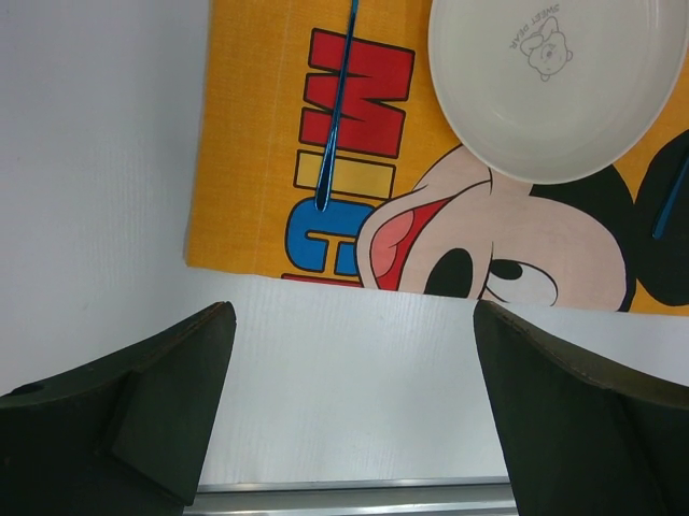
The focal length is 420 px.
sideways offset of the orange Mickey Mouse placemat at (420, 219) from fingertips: right 5.3 centimetres
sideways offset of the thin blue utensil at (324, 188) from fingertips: left 2.1 centimetres
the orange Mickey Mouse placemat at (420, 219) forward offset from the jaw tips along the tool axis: 15.6 centimetres
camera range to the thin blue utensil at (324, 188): 31.1 centimetres
